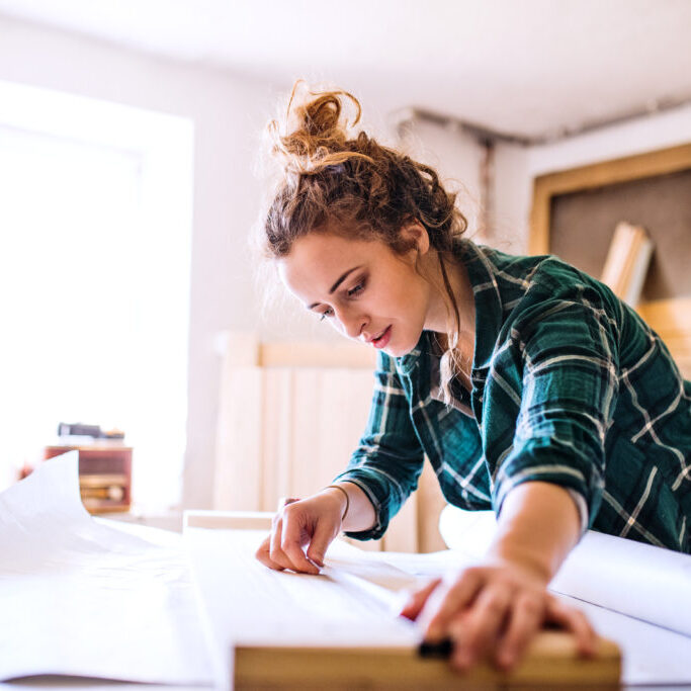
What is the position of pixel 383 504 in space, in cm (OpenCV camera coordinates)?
(6, 23, 107)

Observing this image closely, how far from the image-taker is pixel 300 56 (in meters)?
2.35

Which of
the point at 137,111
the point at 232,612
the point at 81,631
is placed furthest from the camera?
the point at 137,111

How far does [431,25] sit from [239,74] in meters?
0.71

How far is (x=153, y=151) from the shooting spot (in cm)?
262

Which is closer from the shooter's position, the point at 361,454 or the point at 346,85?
the point at 361,454

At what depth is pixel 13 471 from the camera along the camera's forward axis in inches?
86.7

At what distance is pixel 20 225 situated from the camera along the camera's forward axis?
240 cm

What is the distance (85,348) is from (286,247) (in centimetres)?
179

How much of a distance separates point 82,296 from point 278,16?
3.73ft

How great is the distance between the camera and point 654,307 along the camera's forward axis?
270cm

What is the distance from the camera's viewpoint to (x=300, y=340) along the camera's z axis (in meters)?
2.57

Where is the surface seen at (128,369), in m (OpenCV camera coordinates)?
(-0.77, 0.09, 2.58)

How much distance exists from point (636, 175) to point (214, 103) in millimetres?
1581

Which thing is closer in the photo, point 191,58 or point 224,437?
point 224,437

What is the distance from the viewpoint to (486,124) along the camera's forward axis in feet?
9.73

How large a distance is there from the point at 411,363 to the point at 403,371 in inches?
0.9

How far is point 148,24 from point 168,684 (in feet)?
6.71

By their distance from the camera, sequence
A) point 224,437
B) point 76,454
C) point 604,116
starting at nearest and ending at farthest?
point 76,454 → point 224,437 → point 604,116

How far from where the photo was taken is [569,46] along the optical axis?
227 centimetres

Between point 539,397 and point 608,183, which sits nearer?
point 539,397

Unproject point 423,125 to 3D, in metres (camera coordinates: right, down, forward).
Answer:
(0.31, -0.87, 2.87)

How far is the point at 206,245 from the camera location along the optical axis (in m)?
2.42
